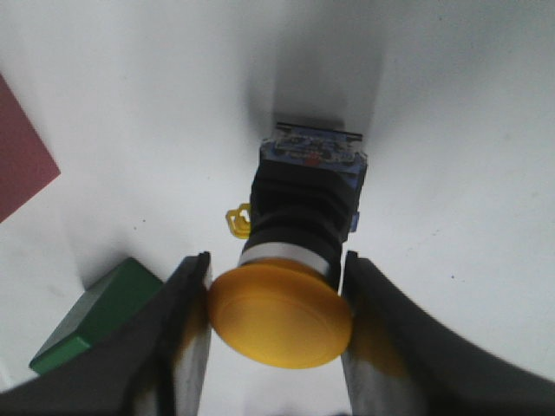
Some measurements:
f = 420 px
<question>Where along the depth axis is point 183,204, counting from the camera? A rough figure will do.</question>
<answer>20 cm</answer>
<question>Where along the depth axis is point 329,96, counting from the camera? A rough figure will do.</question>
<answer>15 cm</answer>
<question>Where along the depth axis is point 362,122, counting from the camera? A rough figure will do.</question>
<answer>16 cm</answer>
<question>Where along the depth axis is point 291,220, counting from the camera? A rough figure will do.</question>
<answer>12 cm</answer>
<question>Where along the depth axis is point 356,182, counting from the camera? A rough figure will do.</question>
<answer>13 cm</answer>
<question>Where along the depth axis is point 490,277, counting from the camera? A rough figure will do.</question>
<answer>18 cm</answer>
